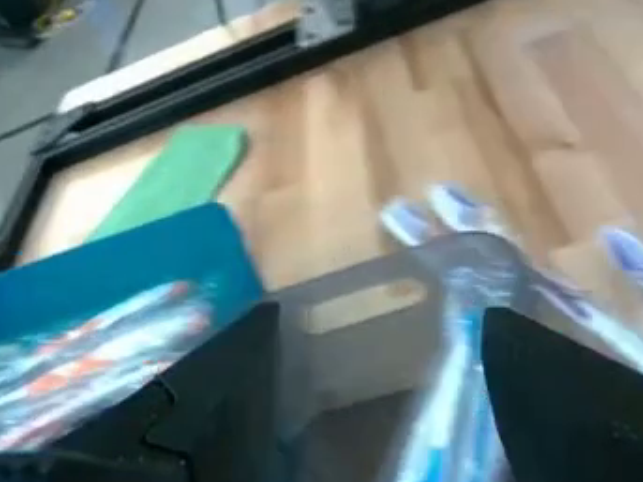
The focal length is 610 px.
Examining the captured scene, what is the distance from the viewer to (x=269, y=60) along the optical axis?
0.543m

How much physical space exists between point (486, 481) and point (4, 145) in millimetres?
3307

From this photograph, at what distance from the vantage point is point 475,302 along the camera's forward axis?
0.767 ft

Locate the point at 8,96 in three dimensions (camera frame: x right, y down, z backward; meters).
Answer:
(-1.816, -0.839, -3.496)

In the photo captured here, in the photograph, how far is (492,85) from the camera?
0.422m

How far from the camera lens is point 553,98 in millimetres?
387

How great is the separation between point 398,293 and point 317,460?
0.093 metres

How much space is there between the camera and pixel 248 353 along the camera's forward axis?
0.277 feet

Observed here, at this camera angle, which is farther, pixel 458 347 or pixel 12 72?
pixel 12 72

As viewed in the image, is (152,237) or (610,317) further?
(152,237)

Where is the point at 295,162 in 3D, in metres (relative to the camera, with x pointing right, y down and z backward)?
(-0.020, -0.059, -0.453)

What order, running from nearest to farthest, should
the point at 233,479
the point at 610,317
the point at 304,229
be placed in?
the point at 233,479
the point at 610,317
the point at 304,229

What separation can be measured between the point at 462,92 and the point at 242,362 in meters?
0.386

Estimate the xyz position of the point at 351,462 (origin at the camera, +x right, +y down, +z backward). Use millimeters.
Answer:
(14, 99, -276)

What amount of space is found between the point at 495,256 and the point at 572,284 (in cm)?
8.9

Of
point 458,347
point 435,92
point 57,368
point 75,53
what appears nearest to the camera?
point 458,347

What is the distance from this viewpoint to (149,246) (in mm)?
361

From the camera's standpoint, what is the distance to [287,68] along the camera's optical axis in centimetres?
53.9

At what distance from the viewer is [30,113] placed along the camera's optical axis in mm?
3169

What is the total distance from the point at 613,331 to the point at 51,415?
0.287 meters

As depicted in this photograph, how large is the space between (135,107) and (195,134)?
12.1cm

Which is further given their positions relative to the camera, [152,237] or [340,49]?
[340,49]

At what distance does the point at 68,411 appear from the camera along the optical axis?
32.9 cm
